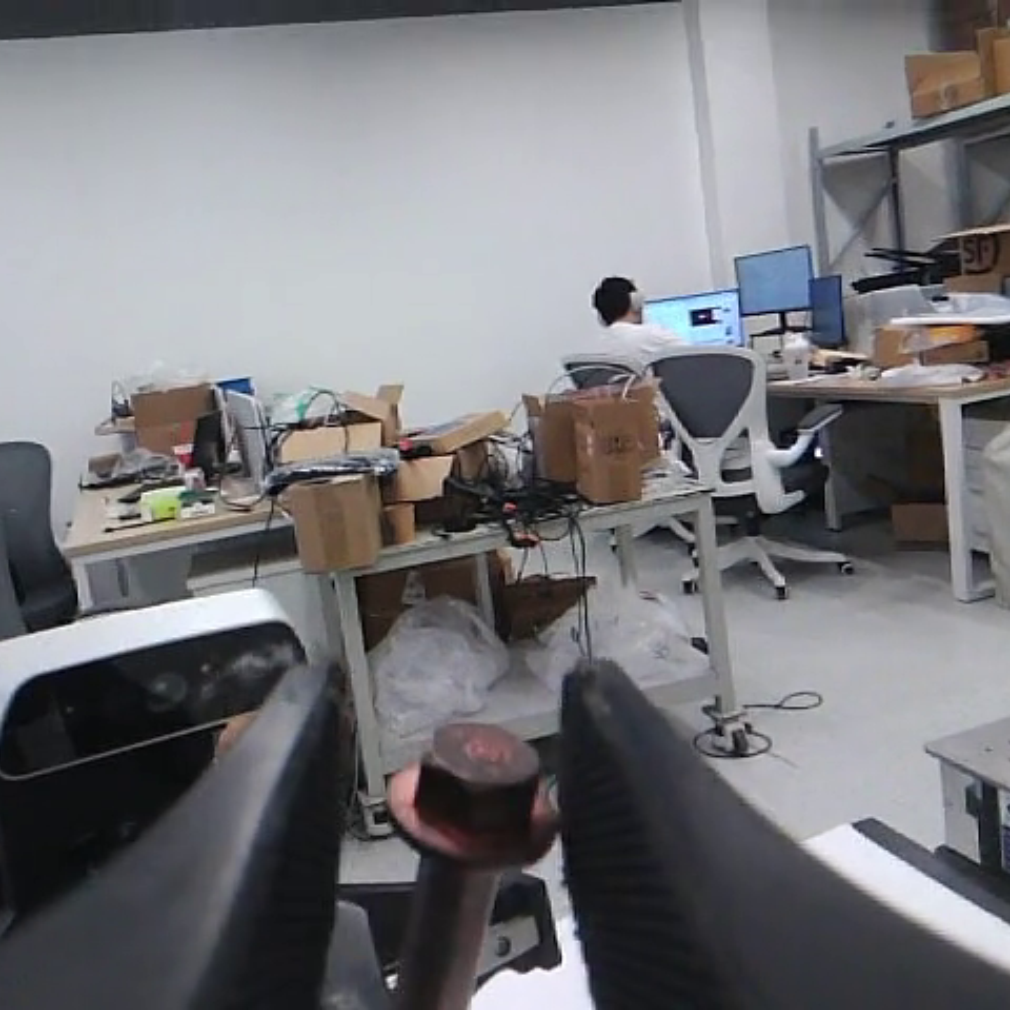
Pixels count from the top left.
(1) Measure the width of the box at pixel (337,514) from the image. Reply in plain English.
Solution: It's about 19 cm across.
(2) Give me the depth of the box at pixel (337,514). Reply in plain English.
Solution: Close to 227 cm.
